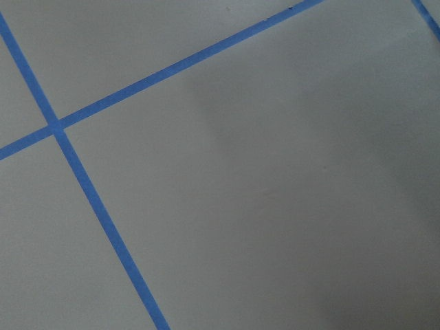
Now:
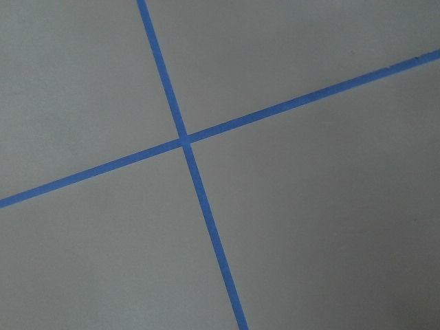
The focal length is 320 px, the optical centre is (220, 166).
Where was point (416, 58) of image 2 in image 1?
[290, 9]
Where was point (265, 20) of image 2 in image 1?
out of view
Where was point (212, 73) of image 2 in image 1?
[78, 46]
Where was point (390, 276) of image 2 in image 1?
[314, 232]
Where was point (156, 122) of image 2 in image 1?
[16, 111]
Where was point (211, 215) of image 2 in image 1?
[104, 209]
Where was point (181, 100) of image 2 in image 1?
[45, 80]
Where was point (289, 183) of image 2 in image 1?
[189, 154]
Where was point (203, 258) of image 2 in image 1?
[102, 265]
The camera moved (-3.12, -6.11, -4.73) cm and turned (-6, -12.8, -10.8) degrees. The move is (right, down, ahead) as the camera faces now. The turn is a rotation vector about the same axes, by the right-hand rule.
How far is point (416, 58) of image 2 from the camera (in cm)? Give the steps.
Match in image 1: (290, 9)
Lens distortion: small
Without the rotation = (290, 9) rotated by (6, 12.8, 10.8) degrees = (414, -26)
Shift in y = -26 - 58 = -84 px
Pixels from centre = -26 - 166 = -192 px
Depth = (focal length * move down - pixels from centre * move ahead) / shift = (320 * (-6.11) - (-192) * (-4.73)) / (-84) = (-1955.2 - 908.16) / (-84) = -2863.36 / (-84) = 34.1 cm
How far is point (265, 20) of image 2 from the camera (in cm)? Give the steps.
Match in image 1: out of view, so can't triangulate
Estimated depth ~ 35.8 cm
